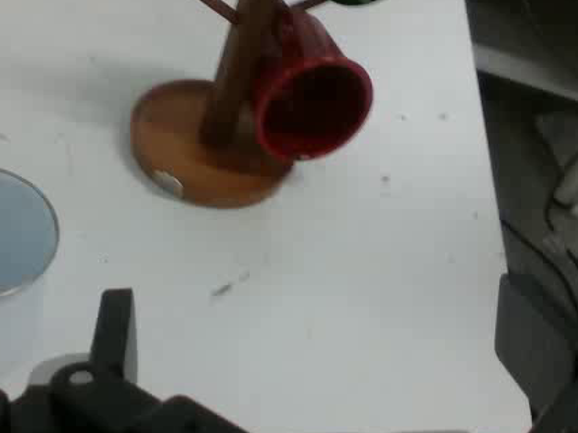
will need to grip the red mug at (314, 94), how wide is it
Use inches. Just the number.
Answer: 3.8
